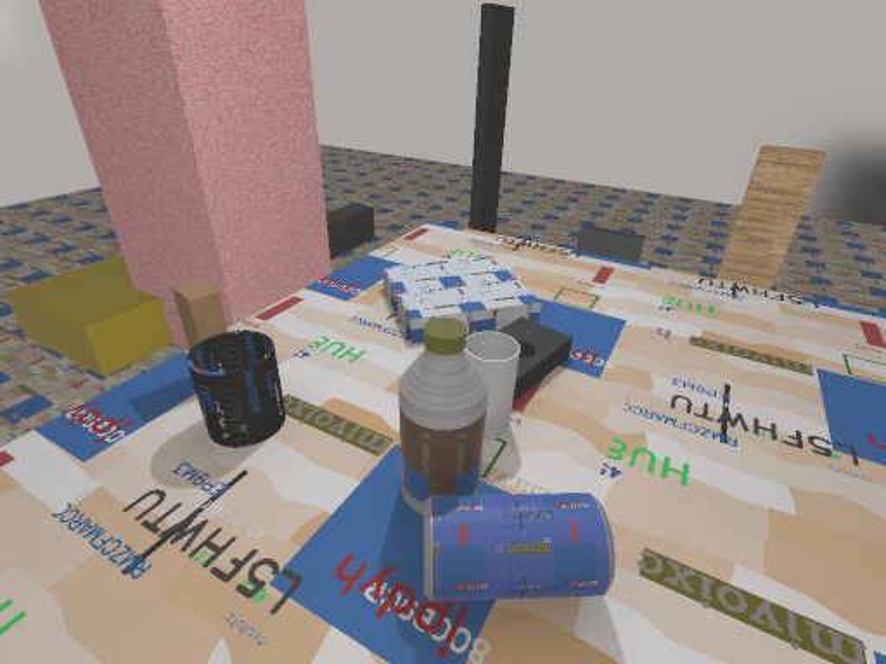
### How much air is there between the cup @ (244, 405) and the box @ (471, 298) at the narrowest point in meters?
~0.18 m

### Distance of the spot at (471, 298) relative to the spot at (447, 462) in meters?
~0.32 m

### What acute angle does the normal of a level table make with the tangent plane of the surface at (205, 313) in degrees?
~0 degrees

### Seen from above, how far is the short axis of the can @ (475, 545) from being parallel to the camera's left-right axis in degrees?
~86 degrees

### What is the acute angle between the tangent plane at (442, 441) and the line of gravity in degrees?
~0 degrees

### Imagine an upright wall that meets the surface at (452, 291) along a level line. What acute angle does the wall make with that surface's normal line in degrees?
~0 degrees

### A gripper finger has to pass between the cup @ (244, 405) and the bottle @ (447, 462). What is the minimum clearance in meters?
~0.14 m

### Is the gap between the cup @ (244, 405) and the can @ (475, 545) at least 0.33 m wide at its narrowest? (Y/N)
N

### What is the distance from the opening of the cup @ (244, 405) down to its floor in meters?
~0.08 m

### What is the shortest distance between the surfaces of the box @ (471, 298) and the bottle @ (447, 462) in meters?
~0.20 m

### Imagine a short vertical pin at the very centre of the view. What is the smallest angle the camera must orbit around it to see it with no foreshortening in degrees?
~31 degrees

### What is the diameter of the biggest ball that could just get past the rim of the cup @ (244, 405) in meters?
~0.07 m

